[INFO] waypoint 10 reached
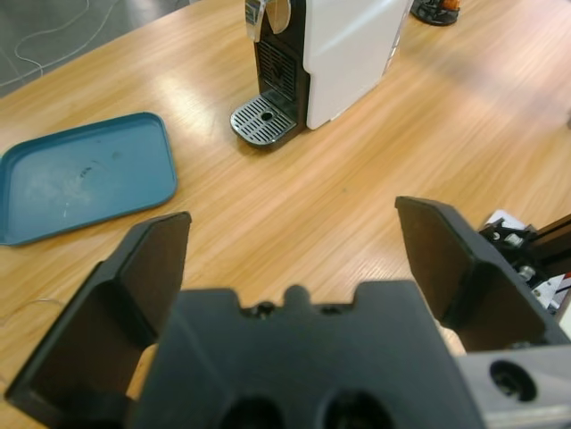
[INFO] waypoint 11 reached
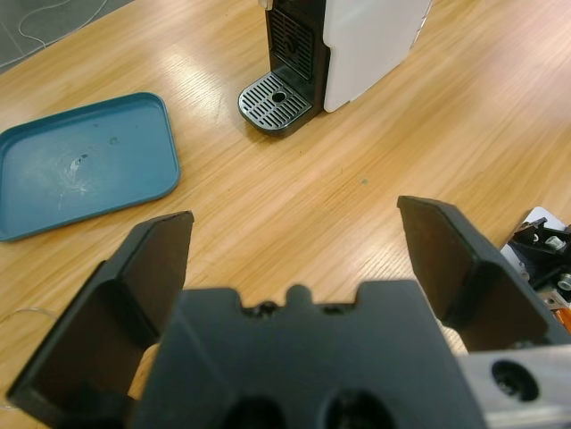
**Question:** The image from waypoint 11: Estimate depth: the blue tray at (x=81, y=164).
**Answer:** About 13.4 inches.

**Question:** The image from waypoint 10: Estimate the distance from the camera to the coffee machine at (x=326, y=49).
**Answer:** About 11.9 inches.

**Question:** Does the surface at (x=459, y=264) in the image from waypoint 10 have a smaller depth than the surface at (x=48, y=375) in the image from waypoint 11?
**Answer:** No.

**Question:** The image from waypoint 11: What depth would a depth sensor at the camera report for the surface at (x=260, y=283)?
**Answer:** About 11.6 inches.

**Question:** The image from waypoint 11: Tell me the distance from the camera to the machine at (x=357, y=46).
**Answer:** About 11.7 inches.

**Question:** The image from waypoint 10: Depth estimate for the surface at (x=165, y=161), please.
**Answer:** About 15.2 inches.

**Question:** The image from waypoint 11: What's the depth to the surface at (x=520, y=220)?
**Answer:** About 12.7 inches.

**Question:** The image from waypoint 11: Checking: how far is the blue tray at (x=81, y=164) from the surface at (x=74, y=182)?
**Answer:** About 1.0 inches.

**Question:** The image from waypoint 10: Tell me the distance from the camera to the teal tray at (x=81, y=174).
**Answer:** About 14.7 inches.

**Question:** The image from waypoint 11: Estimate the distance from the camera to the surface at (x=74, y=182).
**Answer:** About 13.1 inches.

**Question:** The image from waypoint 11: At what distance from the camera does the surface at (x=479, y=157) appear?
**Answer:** About 13.9 inches.

